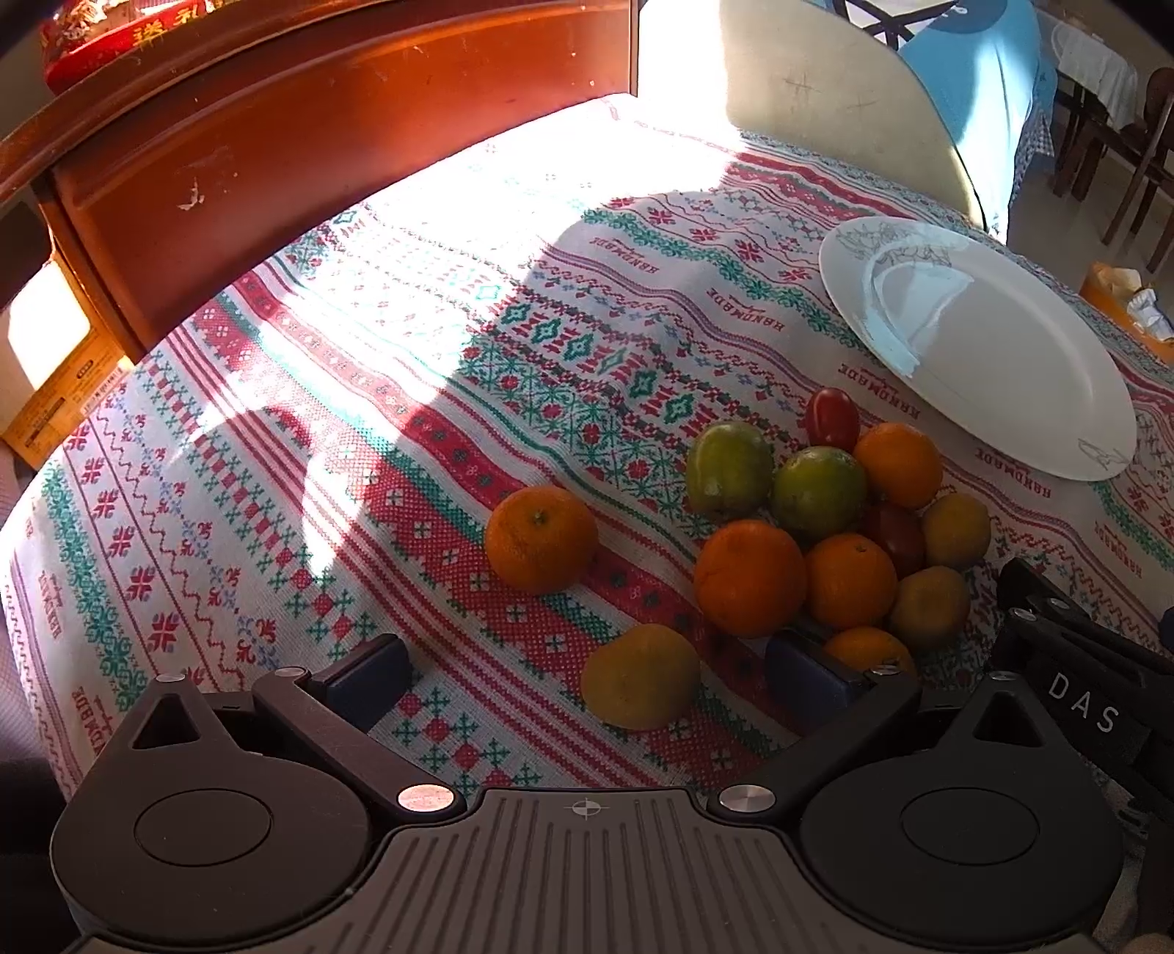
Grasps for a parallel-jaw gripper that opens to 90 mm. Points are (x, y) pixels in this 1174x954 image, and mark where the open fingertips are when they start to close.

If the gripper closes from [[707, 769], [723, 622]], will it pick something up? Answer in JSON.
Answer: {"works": false, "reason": "slips"}

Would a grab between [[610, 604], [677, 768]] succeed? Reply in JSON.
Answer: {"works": true}

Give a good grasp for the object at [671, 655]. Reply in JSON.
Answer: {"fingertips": [[548, 650], [727, 718]]}

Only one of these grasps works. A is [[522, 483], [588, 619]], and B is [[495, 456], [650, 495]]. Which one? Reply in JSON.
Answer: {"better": "A", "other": "misses"}

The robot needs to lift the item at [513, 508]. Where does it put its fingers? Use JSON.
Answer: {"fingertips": [[452, 569], [633, 534]]}

